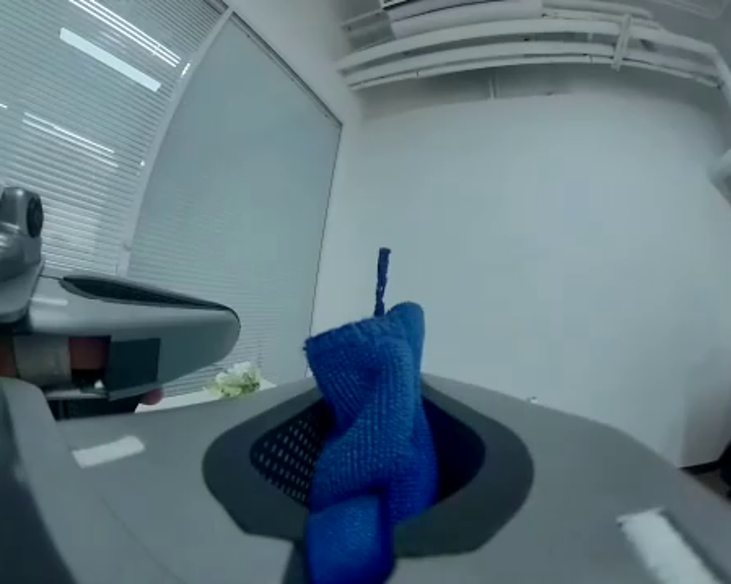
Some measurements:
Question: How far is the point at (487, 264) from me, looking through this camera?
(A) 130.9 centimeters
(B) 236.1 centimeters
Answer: A

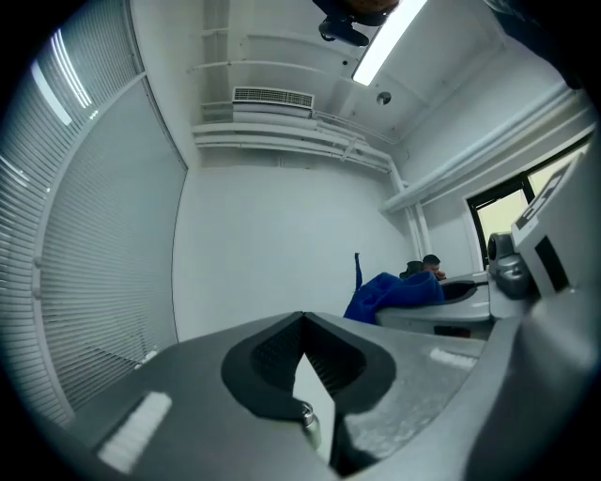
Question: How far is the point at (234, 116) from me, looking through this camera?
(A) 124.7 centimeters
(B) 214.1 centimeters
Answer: A

